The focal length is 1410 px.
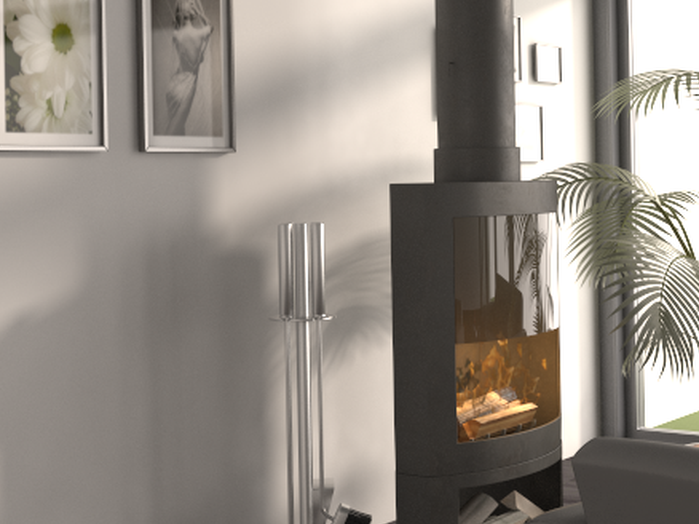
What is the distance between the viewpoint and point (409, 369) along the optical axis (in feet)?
14.5

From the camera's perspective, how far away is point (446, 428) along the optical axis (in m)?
4.41

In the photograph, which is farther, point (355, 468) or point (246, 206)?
point (355, 468)

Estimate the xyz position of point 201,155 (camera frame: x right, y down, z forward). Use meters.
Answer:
(-0.46, -0.33, 4.43)

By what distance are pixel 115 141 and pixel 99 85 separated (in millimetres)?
174

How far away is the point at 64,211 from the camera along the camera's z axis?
4.01 m

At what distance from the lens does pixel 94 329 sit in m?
4.11

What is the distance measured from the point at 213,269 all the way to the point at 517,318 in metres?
0.98

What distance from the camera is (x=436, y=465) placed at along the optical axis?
174 inches

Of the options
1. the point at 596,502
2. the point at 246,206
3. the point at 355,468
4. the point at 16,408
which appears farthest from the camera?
the point at 355,468

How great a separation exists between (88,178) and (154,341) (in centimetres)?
54

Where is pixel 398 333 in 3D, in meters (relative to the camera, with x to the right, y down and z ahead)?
(0.15, 0.22, 4.44)

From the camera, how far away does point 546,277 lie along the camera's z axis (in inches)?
185

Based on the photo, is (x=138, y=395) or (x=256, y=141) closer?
(x=138, y=395)

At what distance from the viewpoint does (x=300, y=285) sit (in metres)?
4.25

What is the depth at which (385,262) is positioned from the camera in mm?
5193

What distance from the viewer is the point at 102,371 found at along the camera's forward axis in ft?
13.6

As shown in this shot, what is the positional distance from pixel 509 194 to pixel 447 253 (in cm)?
30

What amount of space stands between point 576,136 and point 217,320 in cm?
245

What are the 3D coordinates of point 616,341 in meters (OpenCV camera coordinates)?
(1.23, 0.36, 6.46)

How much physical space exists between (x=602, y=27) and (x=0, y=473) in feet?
12.1

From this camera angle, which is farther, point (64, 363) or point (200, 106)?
point (200, 106)

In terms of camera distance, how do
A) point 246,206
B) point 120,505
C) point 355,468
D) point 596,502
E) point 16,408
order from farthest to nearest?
point 355,468 > point 246,206 > point 120,505 > point 16,408 > point 596,502
